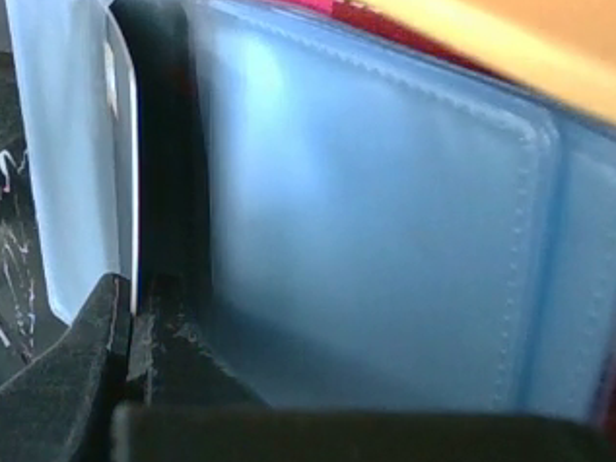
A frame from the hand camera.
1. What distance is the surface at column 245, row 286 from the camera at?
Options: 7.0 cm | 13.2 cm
13.2 cm
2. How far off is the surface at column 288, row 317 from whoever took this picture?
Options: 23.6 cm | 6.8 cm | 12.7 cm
12.7 cm
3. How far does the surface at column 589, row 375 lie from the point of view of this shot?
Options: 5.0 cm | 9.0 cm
9.0 cm
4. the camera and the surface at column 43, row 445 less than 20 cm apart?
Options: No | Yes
Yes
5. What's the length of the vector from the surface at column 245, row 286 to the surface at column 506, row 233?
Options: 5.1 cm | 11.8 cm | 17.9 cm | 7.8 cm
5.1 cm
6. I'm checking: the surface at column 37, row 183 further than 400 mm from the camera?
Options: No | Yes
No
